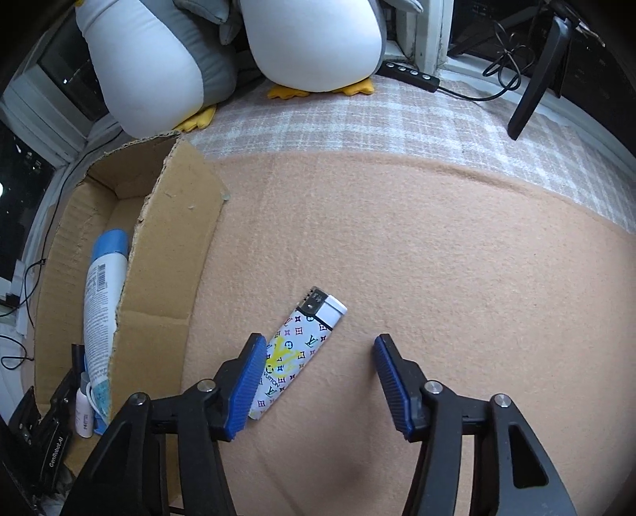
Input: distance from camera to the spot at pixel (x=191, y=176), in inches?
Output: 4.7 inches
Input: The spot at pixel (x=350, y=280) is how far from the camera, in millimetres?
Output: 138 millimetres
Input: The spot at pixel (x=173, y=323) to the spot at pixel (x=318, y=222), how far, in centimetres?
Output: 10.7 centimetres
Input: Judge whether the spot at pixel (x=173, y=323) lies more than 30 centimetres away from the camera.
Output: no
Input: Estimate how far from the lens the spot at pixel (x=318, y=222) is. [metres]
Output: 0.150 metres
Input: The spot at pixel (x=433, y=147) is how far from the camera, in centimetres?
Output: 15.6 centimetres
